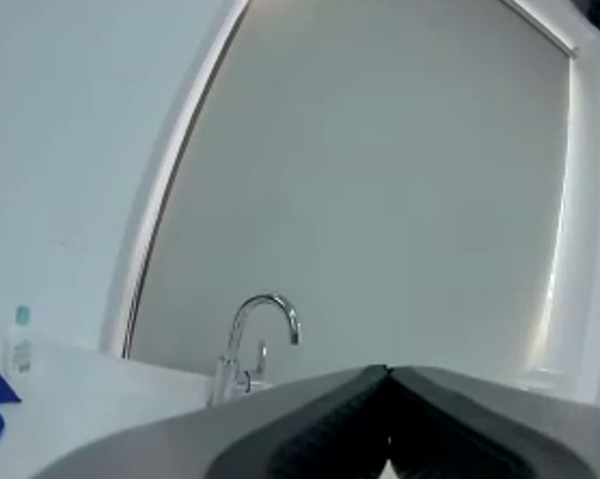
which is nearer, the spot at pixel (234, 98) or the spot at pixel (491, 124)
Weighing the spot at pixel (234, 98) against the spot at pixel (491, 124) for camera distance, the nearer is the spot at pixel (234, 98).
Guess how far the spot at pixel (236, 238) is from the lens.
From where the picture was taken, the spot at pixel (236, 238) is about 0.950 metres away.
Please report the distance between the lens and the spot at pixel (503, 285).
From the viewpoint of this photo, the spot at pixel (503, 285) is 1.212 metres away.
Which object, the spot at pixel (573, 158) or the spot at pixel (486, 203), has more distance to the camera?
In this photo, of the spot at pixel (573, 158) and the spot at pixel (486, 203), the more distant one is the spot at pixel (573, 158).
Please report the distance between the lens and the spot at pixel (184, 225).
Relative to the camera, the spot at pixel (184, 225) sits at a depth of 0.917 metres.
Estimate how far the spot at pixel (236, 238) lies from the spot at pixel (486, 203) in the physical scene.
Measured in 3D, the distance from the spot at pixel (486, 203) to the spot at pixel (236, 238) is 0.997 metres.
